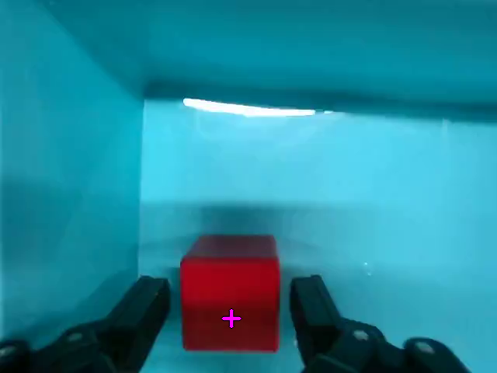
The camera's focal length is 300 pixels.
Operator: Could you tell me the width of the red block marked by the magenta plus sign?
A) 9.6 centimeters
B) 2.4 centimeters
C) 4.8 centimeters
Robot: C) 4.8 centimeters
